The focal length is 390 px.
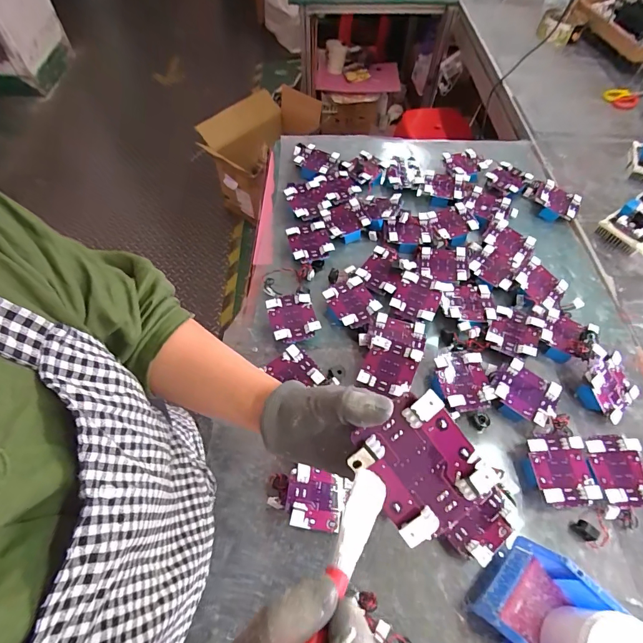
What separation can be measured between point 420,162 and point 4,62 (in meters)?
2.291

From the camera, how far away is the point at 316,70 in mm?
1998

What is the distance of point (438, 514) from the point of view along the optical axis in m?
0.287

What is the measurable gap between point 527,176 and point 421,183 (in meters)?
0.254

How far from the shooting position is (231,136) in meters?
1.914

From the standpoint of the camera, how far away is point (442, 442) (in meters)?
0.288

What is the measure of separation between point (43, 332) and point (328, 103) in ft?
6.738

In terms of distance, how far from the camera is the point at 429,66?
181.2cm

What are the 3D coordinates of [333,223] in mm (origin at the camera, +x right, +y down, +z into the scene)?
(26, -206, 814)

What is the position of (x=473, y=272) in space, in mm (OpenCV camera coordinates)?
(302, -97, 766)

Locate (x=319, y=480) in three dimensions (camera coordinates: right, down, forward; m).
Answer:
(-0.003, 0.221, 0.536)

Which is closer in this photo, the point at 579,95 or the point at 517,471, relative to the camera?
the point at 517,471

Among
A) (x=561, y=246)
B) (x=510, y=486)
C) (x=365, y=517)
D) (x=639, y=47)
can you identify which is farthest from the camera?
(x=639, y=47)

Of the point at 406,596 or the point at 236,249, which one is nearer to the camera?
the point at 406,596

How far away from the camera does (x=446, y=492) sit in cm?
28.6

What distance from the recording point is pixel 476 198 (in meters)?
0.875

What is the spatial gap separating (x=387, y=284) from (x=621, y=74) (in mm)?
1179

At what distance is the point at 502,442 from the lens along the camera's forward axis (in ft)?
1.992

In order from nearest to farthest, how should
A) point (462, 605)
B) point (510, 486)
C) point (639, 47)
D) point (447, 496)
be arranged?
point (447, 496) < point (462, 605) < point (510, 486) < point (639, 47)

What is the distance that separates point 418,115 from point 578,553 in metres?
1.719

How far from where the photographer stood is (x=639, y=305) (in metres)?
0.761

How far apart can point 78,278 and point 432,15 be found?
6.228 ft
